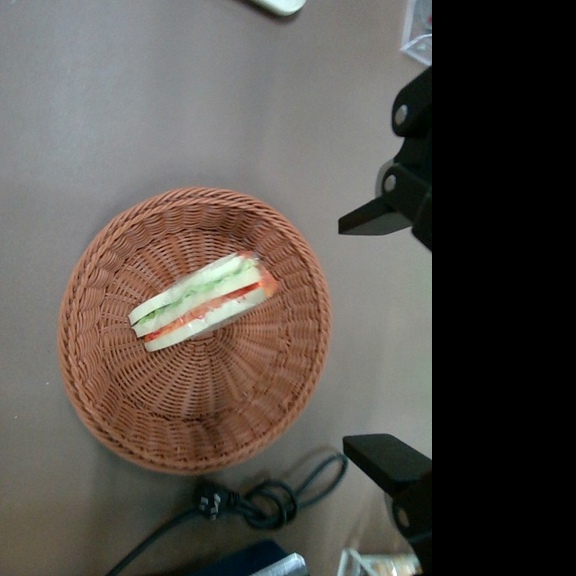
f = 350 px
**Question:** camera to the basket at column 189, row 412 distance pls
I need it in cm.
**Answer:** 39.5 cm

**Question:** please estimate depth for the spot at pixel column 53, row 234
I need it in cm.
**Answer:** 35.0 cm

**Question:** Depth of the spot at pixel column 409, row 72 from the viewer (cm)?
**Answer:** 50.8 cm

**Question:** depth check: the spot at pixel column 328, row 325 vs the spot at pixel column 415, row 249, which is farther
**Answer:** the spot at pixel column 415, row 249

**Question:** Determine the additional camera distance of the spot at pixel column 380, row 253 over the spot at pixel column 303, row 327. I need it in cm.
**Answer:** 8.4 cm

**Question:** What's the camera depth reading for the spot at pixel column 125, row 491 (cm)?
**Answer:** 38.6 cm

